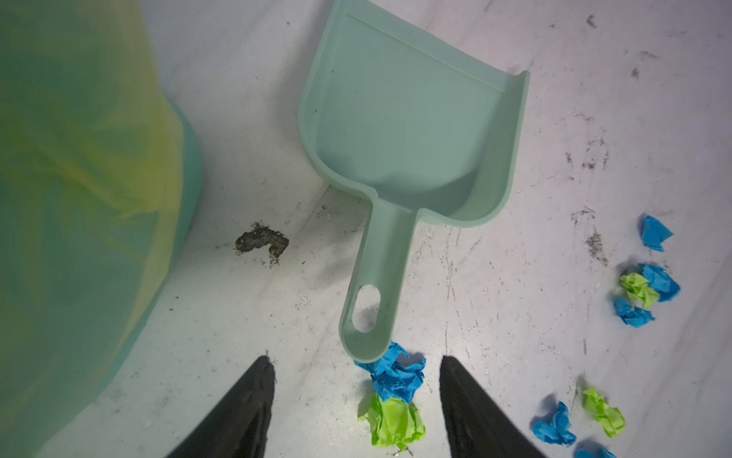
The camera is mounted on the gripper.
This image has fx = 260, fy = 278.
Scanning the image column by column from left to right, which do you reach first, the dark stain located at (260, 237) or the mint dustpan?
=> the dark stain
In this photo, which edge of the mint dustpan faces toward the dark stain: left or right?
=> left
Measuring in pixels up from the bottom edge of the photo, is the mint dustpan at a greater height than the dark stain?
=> yes
